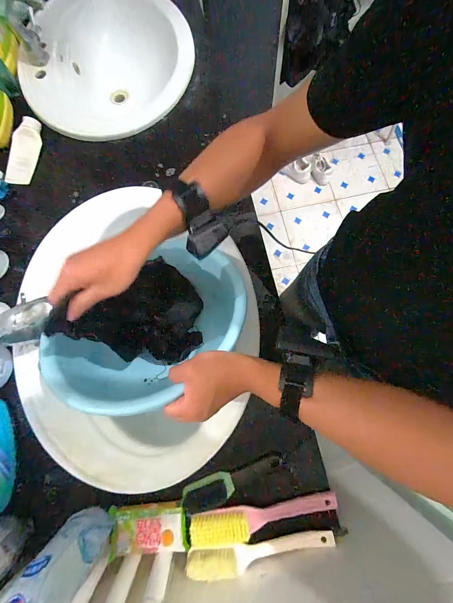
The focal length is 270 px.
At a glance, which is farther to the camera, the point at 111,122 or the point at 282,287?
the point at 282,287

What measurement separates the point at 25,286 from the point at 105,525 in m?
0.428

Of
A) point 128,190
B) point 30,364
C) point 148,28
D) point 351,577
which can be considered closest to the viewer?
point 351,577

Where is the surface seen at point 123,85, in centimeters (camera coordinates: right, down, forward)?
(-32.9, -69.5, 74.9)

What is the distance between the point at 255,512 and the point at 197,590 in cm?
11.5

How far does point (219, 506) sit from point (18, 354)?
1.404 ft

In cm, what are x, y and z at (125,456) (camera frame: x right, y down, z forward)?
(-16.7, 23.8, 49.5)

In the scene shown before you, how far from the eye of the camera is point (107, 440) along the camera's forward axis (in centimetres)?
49.8

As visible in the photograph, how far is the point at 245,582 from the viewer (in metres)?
0.448

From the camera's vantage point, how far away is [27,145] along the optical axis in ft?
1.828

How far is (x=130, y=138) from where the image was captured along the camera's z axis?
59.0cm

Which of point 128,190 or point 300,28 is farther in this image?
point 300,28

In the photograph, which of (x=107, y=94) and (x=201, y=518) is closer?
(x=201, y=518)

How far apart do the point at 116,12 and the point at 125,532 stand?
3.878 feet

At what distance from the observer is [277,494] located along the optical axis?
19.66 inches

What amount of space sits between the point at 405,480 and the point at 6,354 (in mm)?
602

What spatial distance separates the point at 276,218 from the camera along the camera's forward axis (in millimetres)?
1365

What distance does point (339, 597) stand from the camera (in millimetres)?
409

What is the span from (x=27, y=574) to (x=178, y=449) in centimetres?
21.2

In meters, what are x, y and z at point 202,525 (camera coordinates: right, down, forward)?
(-0.038, 0.320, 0.474)

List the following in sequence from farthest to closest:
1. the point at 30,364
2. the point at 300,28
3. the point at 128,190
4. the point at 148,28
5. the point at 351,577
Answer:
the point at 300,28 → the point at 148,28 → the point at 128,190 → the point at 30,364 → the point at 351,577

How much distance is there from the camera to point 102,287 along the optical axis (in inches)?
12.05

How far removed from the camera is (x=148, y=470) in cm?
49.1
